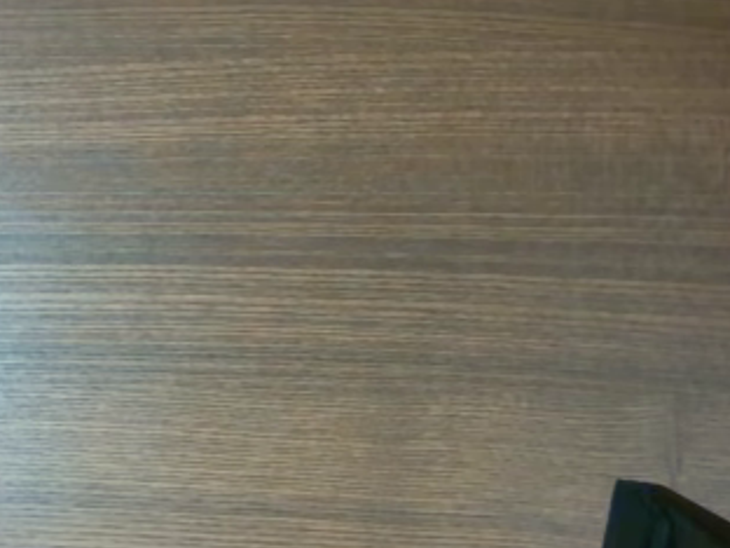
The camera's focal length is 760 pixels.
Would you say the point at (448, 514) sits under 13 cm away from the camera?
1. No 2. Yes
1
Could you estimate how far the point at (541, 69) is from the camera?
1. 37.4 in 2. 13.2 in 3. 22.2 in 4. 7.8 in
2
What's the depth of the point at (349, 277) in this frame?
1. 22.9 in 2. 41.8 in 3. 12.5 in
3
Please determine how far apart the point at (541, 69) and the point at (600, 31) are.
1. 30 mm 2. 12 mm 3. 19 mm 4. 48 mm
1
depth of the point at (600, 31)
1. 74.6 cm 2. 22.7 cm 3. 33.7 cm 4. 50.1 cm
3
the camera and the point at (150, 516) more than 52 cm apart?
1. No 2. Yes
1
